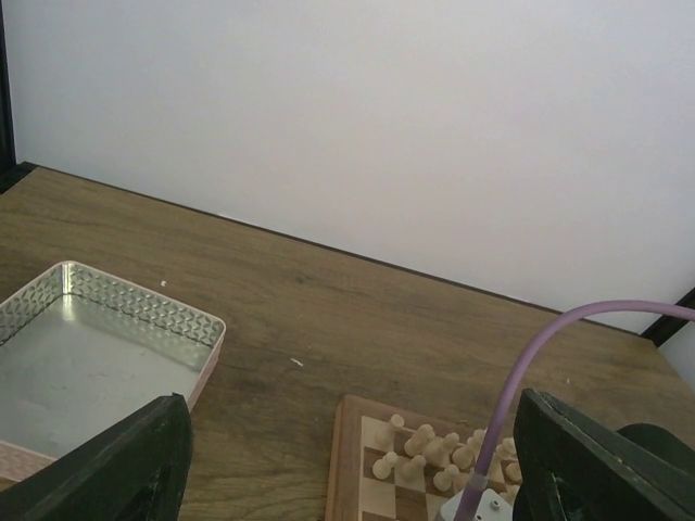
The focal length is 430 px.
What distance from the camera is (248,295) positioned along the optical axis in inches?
21.04

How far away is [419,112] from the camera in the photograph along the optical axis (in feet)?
1.931

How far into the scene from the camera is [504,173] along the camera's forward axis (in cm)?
65.3

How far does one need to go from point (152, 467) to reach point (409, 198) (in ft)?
2.035

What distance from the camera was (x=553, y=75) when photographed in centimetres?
56.8

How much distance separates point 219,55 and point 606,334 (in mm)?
806

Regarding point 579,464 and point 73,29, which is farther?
point 73,29

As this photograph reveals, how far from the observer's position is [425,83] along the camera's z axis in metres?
0.565

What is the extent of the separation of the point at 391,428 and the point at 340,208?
366 mm

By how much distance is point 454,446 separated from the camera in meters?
0.397

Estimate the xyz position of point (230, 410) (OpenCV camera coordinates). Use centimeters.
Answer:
(-11.6, 14.0, 40.6)

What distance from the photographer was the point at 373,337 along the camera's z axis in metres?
0.559

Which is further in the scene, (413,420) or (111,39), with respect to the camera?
(111,39)

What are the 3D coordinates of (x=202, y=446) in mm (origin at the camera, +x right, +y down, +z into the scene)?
(-131, 159, 369)

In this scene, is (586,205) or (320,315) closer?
(320,315)

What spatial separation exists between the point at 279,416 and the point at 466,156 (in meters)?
0.448

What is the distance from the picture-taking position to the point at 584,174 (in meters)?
0.662
